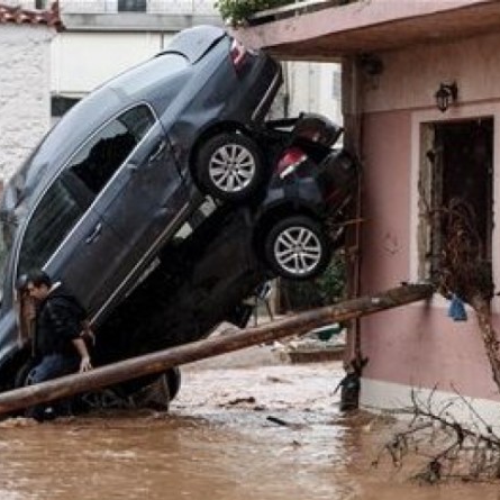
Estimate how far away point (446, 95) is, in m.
13.711
